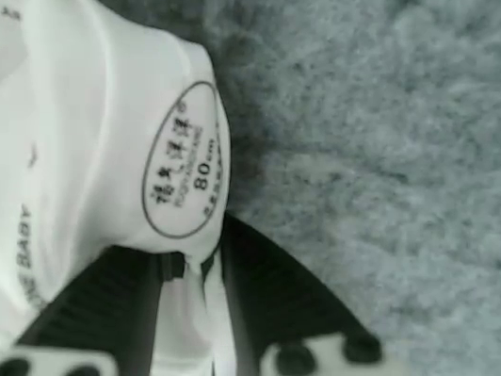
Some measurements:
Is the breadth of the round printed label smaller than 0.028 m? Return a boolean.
true
